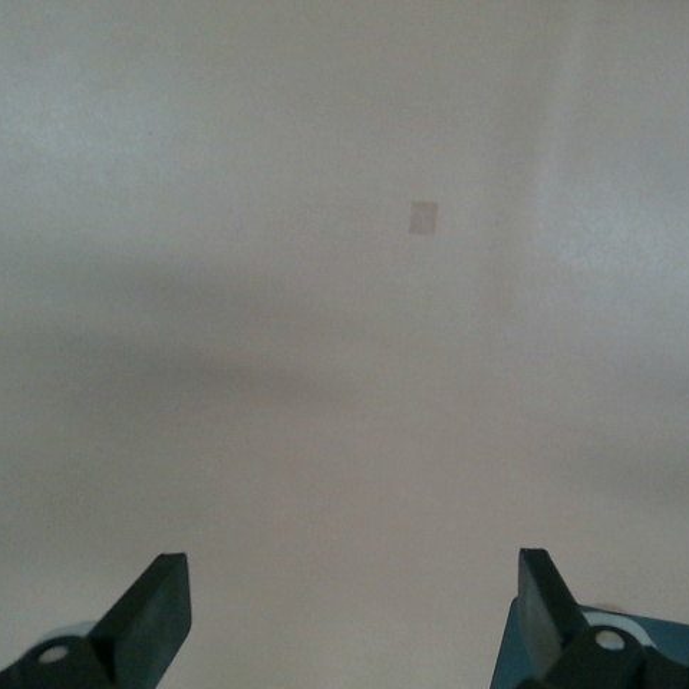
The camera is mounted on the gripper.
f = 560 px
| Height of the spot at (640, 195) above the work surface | 0.0 cm |
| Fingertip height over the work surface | 37.0 cm |
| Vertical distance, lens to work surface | 52.0 cm |
